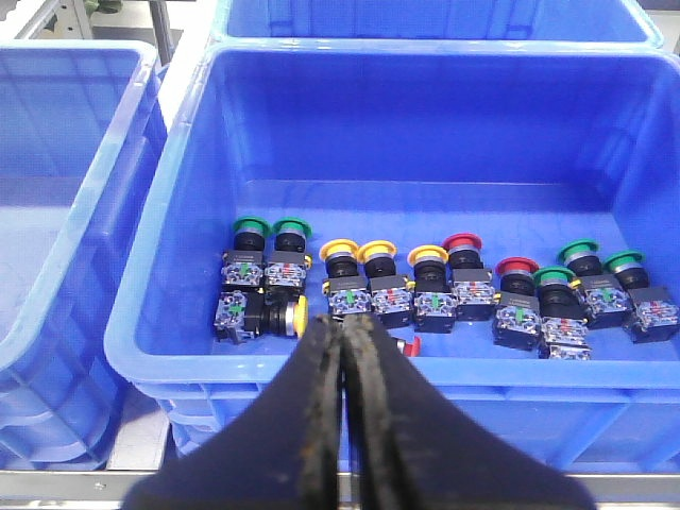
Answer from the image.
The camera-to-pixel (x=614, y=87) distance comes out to 0.491 m.
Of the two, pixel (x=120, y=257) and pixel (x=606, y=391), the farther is pixel (x=120, y=257).
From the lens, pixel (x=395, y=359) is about 0.093 m away.
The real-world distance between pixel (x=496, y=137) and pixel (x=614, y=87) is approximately 0.113 m.
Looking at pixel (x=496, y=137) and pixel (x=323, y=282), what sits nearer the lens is pixel (x=323, y=282).
